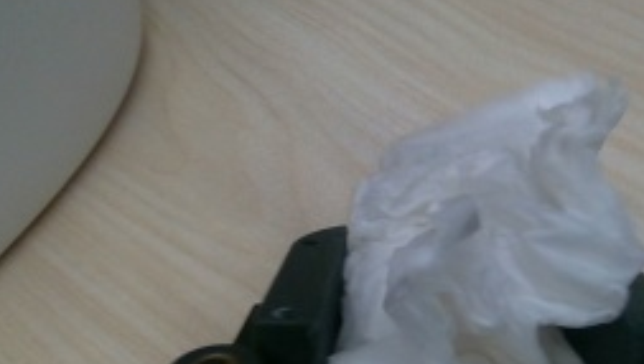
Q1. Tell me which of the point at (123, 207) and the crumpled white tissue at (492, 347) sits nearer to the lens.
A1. The crumpled white tissue at (492, 347) is the nearer one.

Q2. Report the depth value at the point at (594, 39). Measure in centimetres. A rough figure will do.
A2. 14 centimetres.

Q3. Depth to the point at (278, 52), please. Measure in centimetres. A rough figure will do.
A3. The point at (278, 52) sits about 15 centimetres away.

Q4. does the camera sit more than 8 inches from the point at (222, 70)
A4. no

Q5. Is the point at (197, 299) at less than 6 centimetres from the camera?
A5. no

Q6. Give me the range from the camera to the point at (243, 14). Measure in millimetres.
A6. Depth: 156 millimetres.

